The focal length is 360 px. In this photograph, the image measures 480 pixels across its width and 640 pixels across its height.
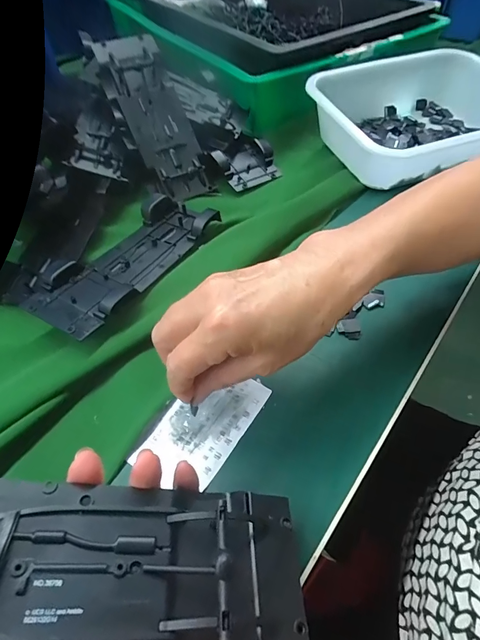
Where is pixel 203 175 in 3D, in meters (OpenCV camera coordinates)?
(-0.042, -0.167, 0.418)

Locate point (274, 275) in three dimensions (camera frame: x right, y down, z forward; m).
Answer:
(0.019, -0.026, 0.206)

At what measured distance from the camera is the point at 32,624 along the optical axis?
0.441 ft

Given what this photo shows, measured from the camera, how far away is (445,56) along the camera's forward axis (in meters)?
0.480

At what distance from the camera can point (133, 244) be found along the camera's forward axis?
35.8 centimetres

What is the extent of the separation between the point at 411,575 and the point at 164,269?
1.105 feet

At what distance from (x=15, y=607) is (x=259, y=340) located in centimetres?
14.8

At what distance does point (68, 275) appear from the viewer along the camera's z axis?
1.034 feet

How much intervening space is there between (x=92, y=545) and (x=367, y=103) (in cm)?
60.6

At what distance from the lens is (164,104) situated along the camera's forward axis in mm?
422

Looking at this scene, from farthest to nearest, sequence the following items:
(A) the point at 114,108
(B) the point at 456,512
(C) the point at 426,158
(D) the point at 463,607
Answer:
(A) the point at 114,108 > (C) the point at 426,158 > (B) the point at 456,512 > (D) the point at 463,607

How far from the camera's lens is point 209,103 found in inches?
17.46

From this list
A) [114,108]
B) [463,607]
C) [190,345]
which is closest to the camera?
[190,345]

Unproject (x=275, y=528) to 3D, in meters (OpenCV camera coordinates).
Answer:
(0.019, 0.112, 0.194)

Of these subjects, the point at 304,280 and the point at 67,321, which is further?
the point at 67,321

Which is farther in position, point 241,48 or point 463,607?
point 241,48

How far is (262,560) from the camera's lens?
0.179 meters

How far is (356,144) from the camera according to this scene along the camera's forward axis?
0.375 meters

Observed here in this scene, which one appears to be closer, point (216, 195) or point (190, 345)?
point (190, 345)

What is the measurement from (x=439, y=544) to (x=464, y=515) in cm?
3.0

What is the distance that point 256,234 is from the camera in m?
0.360

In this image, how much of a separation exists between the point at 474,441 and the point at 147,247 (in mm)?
371

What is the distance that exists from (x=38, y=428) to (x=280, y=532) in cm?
17.7
